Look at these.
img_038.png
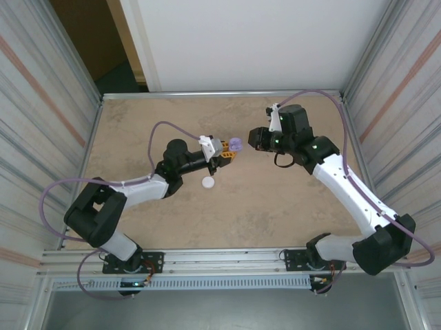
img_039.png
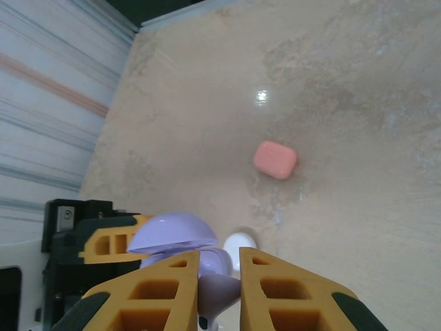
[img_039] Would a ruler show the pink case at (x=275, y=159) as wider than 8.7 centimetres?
nope
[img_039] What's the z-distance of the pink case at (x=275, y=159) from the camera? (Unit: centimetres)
36.9
